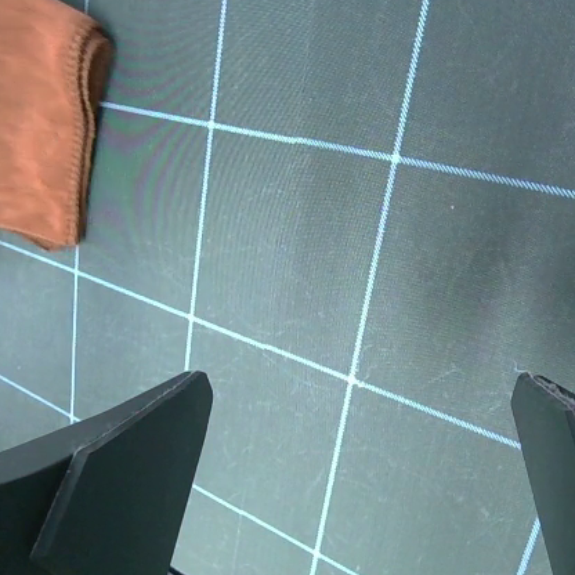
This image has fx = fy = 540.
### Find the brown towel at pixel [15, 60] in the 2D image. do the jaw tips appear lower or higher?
lower

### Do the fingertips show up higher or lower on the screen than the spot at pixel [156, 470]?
higher

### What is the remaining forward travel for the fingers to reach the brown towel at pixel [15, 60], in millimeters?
238 mm

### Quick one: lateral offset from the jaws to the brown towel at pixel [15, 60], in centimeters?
left: 20.7 cm

